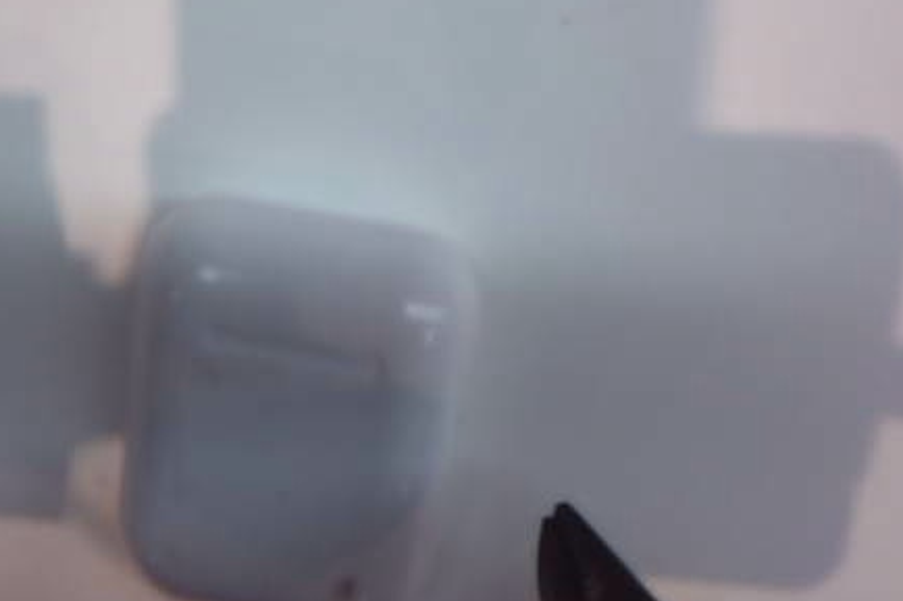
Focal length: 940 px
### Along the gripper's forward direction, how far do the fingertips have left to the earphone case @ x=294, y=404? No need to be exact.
~3 centimeters

